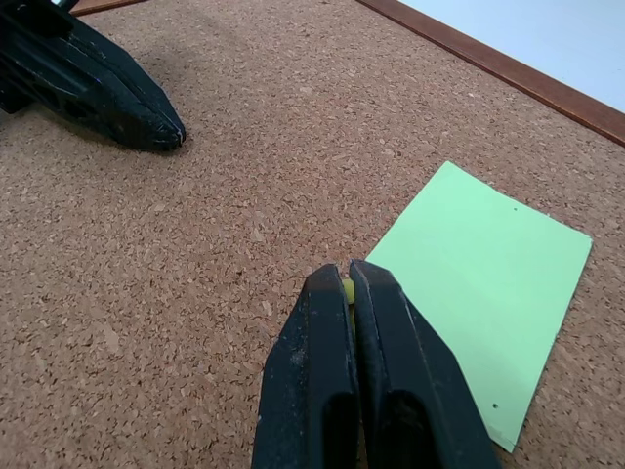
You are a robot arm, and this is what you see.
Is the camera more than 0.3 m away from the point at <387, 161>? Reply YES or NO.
NO.
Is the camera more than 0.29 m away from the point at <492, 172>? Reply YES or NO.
NO.
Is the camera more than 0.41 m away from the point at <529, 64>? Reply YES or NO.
NO.
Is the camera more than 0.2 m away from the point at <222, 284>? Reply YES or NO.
NO.
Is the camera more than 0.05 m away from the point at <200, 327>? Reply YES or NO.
YES.
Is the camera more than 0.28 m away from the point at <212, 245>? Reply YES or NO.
NO.
